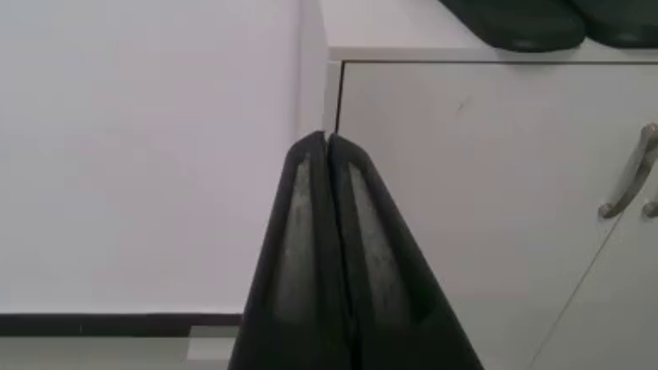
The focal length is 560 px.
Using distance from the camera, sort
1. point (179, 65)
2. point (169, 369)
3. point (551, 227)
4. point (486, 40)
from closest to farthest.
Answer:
1. point (486, 40)
2. point (551, 227)
3. point (179, 65)
4. point (169, 369)

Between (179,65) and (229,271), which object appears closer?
(179,65)

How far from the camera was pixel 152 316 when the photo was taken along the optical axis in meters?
1.025

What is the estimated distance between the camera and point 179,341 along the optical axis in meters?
1.064

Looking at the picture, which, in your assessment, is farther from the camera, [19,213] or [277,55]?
[19,213]

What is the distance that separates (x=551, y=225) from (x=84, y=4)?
557 mm

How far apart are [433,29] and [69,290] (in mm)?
842

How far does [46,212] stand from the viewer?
834 millimetres

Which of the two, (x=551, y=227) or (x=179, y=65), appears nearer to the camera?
(x=551, y=227)

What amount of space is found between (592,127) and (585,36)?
3.23 inches

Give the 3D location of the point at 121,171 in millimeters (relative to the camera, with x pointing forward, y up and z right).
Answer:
(794, 20, -305)

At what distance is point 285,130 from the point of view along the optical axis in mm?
774

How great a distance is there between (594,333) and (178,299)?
2.229ft

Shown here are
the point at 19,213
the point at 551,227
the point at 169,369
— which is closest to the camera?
the point at 551,227

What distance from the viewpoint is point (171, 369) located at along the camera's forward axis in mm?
1027

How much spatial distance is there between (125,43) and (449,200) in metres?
0.442

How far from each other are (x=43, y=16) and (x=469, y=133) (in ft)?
1.692

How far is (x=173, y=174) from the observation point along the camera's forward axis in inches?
31.81

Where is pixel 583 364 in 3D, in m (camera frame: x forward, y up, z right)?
(0.694, -0.214, 0.303)

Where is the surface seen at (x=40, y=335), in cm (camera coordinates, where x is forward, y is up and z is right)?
(102.8, -29.0, -55.7)

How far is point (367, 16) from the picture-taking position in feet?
1.308

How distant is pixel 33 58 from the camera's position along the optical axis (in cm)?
66.4

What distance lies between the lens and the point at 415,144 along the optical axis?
1.398 feet
